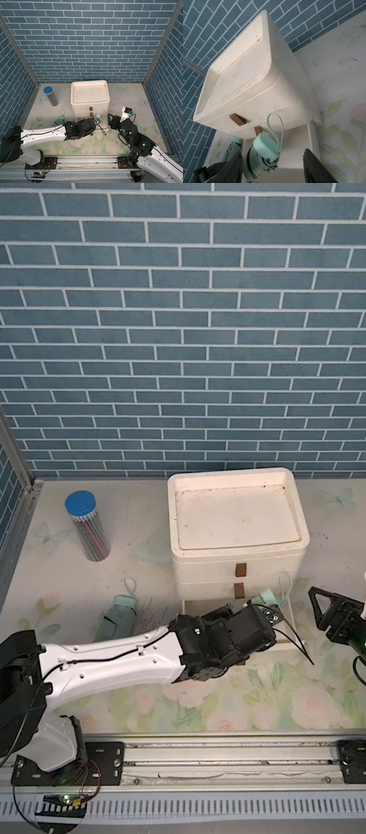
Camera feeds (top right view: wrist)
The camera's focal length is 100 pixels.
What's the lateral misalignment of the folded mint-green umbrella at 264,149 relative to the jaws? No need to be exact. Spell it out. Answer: Left eleven millimetres.
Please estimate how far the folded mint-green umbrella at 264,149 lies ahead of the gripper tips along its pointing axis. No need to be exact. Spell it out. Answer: Sixty-seven millimetres.
